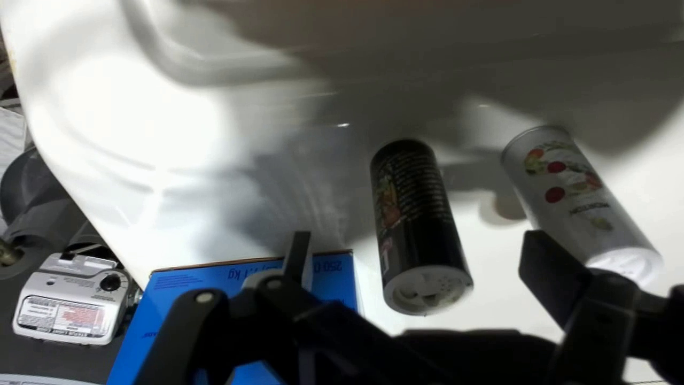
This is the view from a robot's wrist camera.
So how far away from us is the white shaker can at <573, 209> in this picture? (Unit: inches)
7.0in
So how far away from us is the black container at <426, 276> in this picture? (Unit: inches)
6.5in
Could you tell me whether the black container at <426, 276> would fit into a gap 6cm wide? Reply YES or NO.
YES
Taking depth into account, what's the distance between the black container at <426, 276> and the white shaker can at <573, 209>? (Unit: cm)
7.6cm
